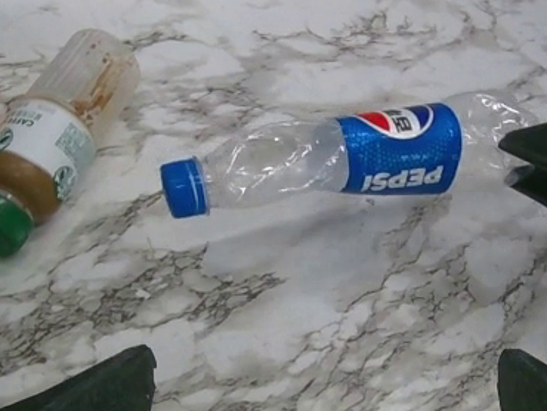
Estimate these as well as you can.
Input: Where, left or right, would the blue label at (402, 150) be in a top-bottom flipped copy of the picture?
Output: right
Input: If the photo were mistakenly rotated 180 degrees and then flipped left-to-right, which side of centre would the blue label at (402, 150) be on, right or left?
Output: right
